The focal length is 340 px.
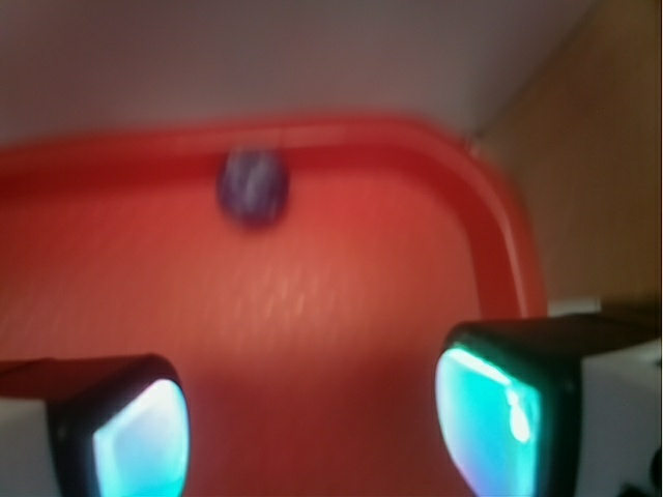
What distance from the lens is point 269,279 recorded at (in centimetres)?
13.4

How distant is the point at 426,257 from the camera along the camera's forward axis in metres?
0.138

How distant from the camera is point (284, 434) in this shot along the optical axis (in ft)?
0.401

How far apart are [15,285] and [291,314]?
0.373 feet

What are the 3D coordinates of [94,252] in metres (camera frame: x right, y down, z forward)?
(-0.088, -0.001, 0.133)

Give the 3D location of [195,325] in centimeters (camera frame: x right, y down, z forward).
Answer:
(-4.5, 2.7, 12.9)

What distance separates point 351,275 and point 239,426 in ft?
0.228

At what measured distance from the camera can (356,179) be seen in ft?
0.472

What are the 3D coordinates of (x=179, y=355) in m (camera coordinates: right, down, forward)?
(-0.051, 0.038, 0.126)

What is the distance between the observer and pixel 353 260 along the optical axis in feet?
0.449

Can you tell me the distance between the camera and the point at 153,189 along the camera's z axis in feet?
0.457

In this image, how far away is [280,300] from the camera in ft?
0.435

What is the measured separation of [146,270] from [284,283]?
2.14 inches

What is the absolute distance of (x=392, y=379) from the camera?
12.8cm

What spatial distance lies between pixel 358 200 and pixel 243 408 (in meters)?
0.092

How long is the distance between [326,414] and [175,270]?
8.0 cm

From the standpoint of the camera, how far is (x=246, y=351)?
0.419 feet

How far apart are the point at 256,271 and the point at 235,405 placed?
0.050m
